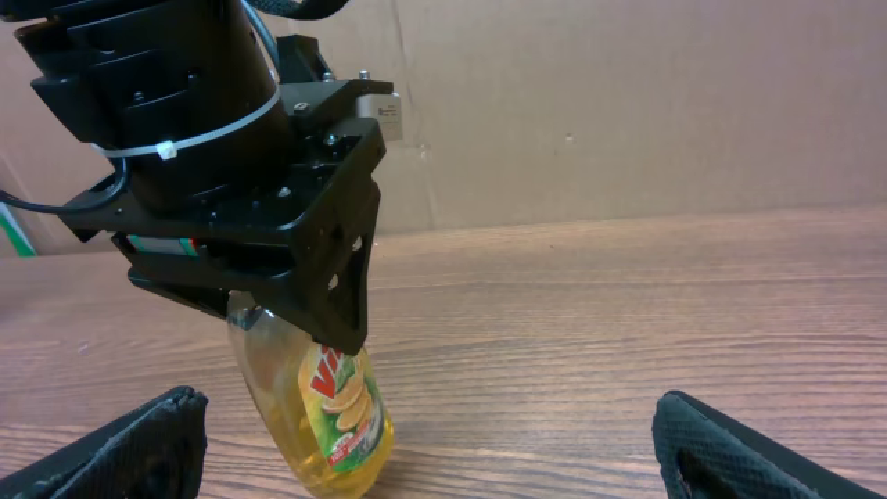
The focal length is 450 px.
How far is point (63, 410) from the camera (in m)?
0.412
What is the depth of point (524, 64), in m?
0.538
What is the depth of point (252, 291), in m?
0.146
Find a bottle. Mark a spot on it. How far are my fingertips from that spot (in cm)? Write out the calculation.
Where the fingertips would meet: at (438, 412), depth: about 9.5 cm
Bottle: at (309, 381), depth: about 19.9 cm
Forward = object depth - fingertip depth = 19.9 - 9.5 = 10.4 cm
Right of the fingertips: about -5.7 cm
Down from the fingertips: about 2.5 cm
Total distance = sqrt(forward^2 + right^2 + down^2) = sqrt(10.4^2 + (-5.7)^2 + 2.5^2) = 12.1 cm
